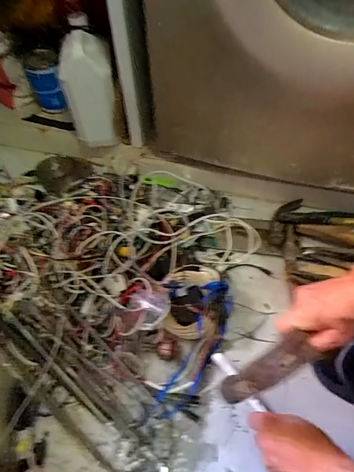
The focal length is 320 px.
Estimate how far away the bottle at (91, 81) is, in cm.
68.3
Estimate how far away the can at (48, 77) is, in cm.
80.5
